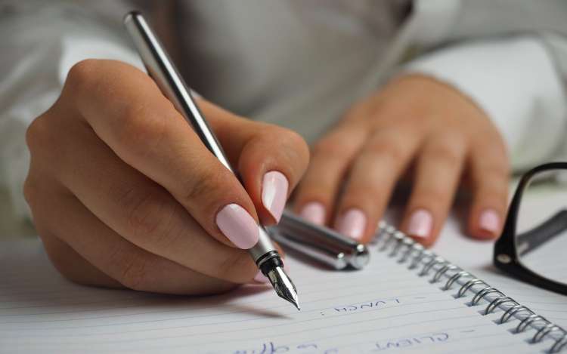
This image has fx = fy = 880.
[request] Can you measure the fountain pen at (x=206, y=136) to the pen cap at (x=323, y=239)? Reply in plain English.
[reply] From the fountain pen at (x=206, y=136) to the pen cap at (x=323, y=239) it is 6.6 cm.
